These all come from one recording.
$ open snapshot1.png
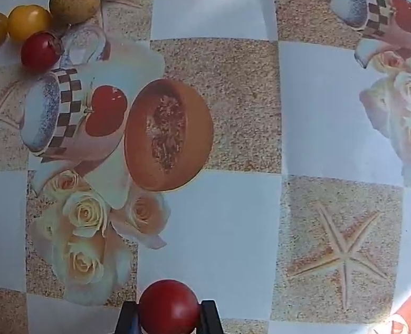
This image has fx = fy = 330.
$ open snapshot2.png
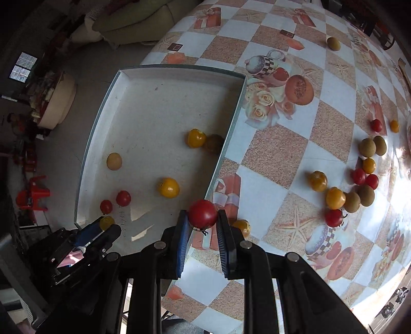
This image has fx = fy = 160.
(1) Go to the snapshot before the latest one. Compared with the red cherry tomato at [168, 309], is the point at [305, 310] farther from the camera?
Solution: Yes
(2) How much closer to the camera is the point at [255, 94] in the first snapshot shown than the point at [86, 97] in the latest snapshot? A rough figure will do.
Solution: 105 centimetres
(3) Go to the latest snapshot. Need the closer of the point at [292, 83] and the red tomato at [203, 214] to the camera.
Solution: The red tomato at [203, 214]
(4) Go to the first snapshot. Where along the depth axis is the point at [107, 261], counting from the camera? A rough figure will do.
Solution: 14 centimetres
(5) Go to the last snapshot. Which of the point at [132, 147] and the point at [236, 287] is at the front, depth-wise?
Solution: The point at [236, 287]
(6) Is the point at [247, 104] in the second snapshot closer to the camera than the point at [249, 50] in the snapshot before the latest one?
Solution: No
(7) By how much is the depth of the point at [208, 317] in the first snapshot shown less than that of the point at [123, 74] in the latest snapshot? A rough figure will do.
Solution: 11 centimetres
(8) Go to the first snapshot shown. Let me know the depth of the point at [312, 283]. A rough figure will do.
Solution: 13 centimetres
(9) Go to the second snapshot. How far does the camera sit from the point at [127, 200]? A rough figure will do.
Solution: 20 centimetres
